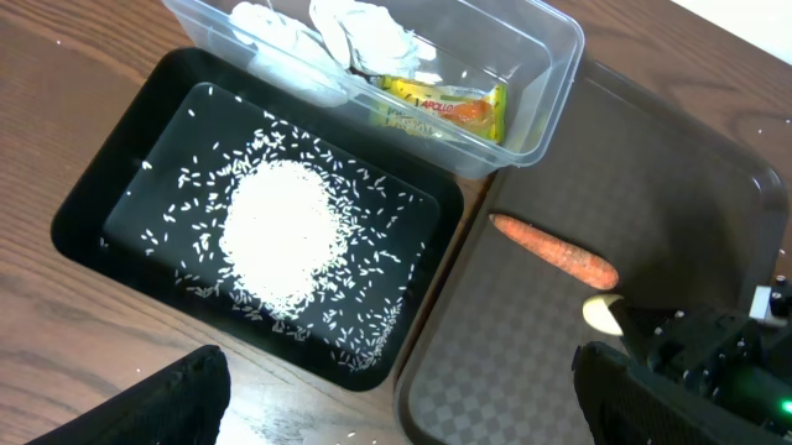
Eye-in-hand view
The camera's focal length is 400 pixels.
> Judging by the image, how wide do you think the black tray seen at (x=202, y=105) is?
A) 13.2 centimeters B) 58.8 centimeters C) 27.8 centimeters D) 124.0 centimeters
C)
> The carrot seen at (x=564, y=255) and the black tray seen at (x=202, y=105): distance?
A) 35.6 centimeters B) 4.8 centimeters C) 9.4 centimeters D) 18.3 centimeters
A)
